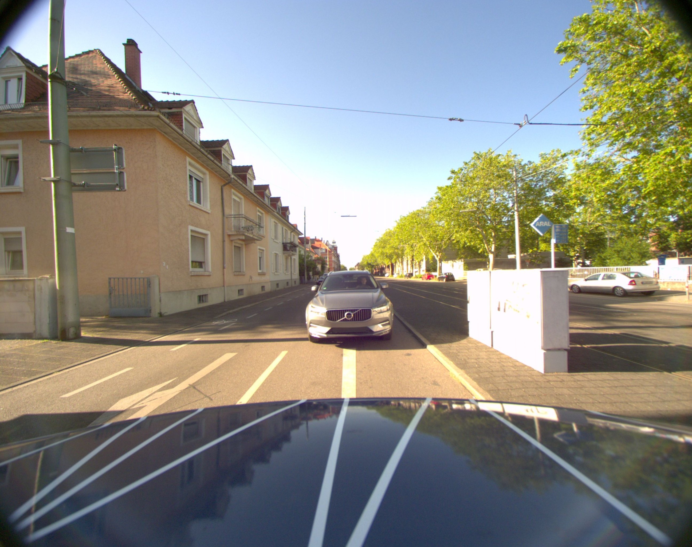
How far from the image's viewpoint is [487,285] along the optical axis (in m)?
4.44

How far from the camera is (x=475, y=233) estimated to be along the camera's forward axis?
32.0 meters

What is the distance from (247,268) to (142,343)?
11241 mm

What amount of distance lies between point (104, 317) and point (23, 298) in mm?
3932

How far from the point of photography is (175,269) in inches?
401

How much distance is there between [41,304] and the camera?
5780mm

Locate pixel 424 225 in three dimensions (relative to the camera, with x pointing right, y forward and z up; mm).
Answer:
(13254, 41489, 8675)

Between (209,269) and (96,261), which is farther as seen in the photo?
(209,269)

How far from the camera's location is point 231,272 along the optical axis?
14906 mm

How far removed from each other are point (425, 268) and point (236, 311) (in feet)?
208

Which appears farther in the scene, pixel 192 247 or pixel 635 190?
pixel 635 190

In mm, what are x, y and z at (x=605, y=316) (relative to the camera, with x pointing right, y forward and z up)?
(8116, 7652, -1265)

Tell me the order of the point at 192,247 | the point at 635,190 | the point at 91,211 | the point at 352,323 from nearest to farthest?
1. the point at 352,323
2. the point at 91,211
3. the point at 192,247
4. the point at 635,190

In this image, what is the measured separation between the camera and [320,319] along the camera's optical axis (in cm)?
490

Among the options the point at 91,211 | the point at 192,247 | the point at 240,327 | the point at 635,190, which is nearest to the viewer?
the point at 240,327

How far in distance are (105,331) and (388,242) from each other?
71.8 m

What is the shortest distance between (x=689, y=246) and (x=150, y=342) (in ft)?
233

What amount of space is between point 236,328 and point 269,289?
1395cm

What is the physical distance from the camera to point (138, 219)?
9.19 meters

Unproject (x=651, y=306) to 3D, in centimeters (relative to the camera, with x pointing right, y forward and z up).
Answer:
(1291, 1033, -129)

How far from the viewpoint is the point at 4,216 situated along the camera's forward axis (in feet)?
30.2

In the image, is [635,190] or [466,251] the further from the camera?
[466,251]

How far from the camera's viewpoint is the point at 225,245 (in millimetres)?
14274
